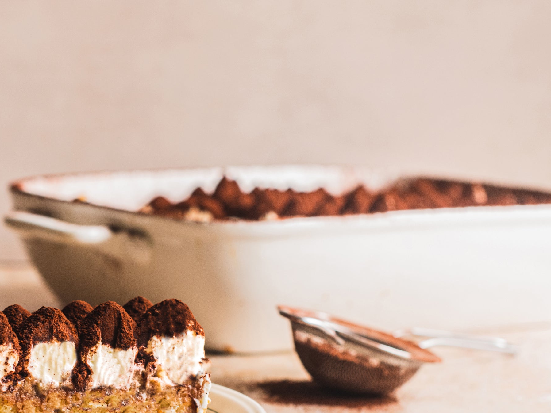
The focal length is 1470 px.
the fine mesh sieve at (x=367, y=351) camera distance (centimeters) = 61.0
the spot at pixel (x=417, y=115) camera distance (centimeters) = 106.7
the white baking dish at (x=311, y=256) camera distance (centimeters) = 67.5
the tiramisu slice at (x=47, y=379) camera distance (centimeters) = 49.9
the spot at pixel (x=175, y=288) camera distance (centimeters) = 67.8
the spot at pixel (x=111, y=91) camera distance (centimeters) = 103.2
